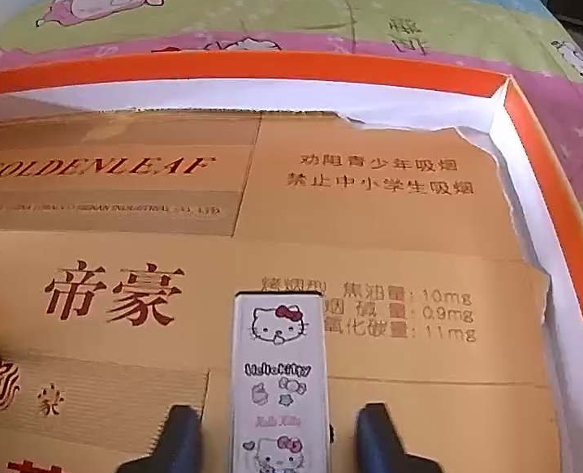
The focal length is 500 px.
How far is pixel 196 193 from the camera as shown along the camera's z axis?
0.189 m

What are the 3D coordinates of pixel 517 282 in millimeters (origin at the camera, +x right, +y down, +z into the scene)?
(78, 15, 160)

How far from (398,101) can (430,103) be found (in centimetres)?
1.5

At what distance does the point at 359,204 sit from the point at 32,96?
0.175 metres

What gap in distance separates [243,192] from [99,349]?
81 millimetres

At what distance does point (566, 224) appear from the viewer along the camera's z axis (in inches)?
5.89

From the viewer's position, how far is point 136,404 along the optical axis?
5.11 inches

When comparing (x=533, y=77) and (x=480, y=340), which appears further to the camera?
(x=533, y=77)

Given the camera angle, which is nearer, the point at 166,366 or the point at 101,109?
the point at 166,366

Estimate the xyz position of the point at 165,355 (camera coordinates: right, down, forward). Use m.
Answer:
(-0.037, 0.034, 0.140)

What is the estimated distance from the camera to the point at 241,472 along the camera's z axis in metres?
0.108

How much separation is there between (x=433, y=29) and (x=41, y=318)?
1.002ft

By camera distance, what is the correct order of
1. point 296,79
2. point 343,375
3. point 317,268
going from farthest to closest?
point 296,79, point 317,268, point 343,375

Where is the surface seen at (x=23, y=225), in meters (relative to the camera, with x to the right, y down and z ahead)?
(-0.105, -0.007, 0.176)

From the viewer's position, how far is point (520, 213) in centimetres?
18.3

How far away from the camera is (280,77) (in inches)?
8.57

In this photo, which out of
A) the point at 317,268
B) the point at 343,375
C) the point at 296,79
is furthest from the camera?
the point at 296,79

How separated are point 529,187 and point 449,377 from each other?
8.8cm

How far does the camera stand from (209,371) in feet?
0.448

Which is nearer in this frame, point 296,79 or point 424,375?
point 424,375

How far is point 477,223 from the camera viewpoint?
0.586ft

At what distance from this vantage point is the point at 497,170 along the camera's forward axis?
0.200 meters

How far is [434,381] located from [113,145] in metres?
0.167
